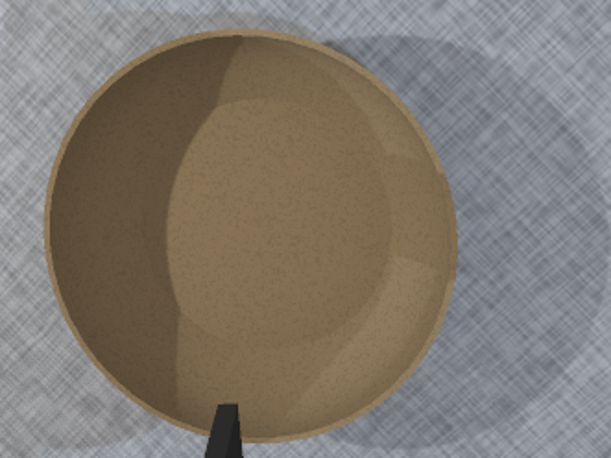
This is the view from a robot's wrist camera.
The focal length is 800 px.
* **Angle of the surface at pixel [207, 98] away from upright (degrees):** 54
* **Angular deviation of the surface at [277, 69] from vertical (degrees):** 44
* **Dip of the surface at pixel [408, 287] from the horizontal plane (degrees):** 44
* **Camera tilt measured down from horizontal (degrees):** 76
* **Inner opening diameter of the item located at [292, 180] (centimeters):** 14.1
